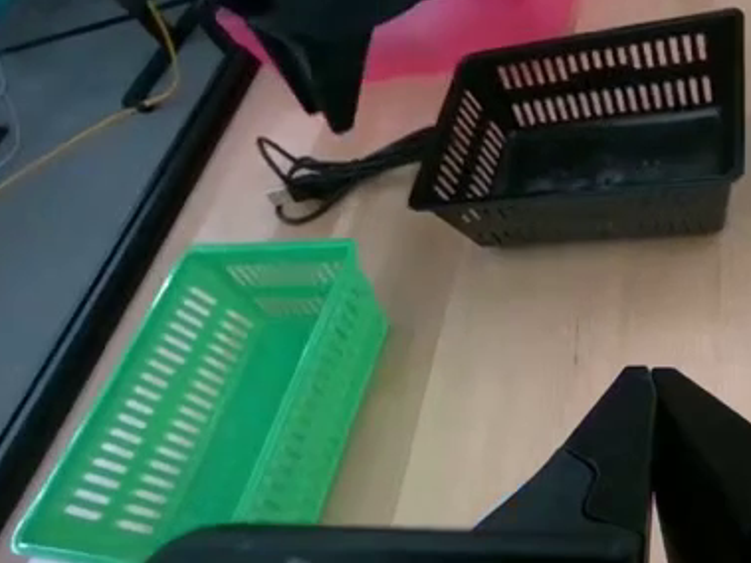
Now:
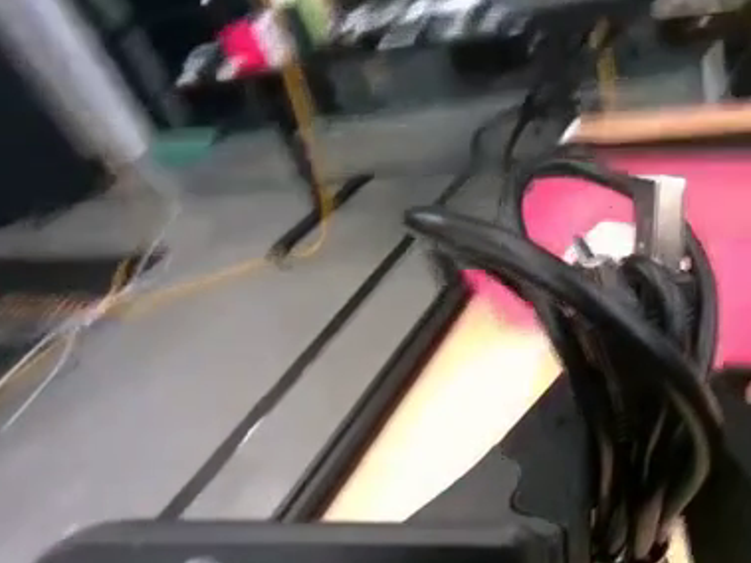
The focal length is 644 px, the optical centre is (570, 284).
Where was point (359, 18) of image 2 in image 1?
out of view
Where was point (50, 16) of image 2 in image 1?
out of view
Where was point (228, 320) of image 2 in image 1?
[103, 183]
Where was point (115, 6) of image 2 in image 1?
out of view
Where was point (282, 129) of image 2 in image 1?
out of view
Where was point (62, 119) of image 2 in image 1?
out of view
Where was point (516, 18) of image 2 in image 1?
out of view
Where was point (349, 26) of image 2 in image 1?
out of view
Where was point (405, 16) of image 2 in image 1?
out of view
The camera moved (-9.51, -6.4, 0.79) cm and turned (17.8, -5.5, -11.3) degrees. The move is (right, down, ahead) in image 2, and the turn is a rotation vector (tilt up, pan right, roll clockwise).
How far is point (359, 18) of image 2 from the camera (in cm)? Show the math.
Same point in image 1: out of view, so can't triangulate
Depth ≈ 228.3 cm
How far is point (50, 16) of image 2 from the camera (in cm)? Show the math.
Same point in image 1: out of view, so can't triangulate
Depth ≈ 384.7 cm
